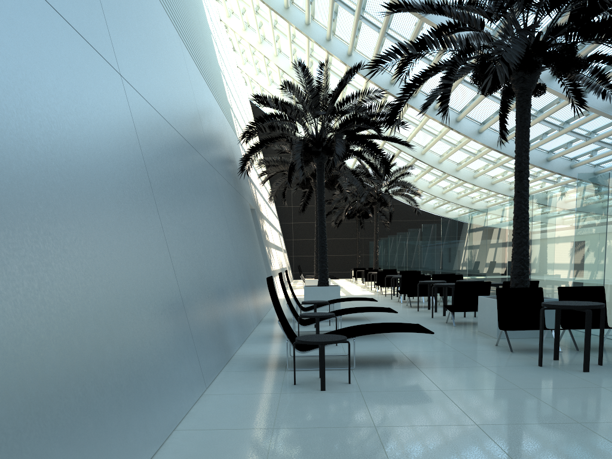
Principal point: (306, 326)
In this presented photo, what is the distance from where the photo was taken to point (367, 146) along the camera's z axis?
14.0m

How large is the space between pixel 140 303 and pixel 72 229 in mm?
1009

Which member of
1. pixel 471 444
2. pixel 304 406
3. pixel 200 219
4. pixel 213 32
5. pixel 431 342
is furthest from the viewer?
pixel 213 32

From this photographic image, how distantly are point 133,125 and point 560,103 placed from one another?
565 inches

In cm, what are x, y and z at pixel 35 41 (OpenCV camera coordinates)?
(-174, -183, 335)

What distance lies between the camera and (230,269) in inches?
367

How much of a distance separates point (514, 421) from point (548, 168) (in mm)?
18845

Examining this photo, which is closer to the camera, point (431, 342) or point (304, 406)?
point (304, 406)

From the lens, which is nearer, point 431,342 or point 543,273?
point 431,342

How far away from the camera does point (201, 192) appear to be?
8.21 m

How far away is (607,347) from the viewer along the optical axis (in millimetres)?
7616

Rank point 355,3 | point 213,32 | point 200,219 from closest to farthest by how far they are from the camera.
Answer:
point 200,219
point 355,3
point 213,32

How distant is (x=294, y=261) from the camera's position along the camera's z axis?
39.2 meters

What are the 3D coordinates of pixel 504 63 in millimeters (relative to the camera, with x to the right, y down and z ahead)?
(2691, -3578, 7078)

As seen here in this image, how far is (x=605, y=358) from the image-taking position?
6.82 metres

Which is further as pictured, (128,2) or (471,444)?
(128,2)

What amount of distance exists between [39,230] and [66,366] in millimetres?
749

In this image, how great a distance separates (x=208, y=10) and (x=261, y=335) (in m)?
15.5

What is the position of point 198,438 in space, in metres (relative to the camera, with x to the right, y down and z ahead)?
(-0.83, 0.86, 4.01)

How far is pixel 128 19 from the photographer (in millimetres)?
6067

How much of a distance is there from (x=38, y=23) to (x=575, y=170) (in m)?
21.0

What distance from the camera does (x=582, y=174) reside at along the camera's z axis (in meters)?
8.30

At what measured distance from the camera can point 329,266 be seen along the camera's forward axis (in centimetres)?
3920
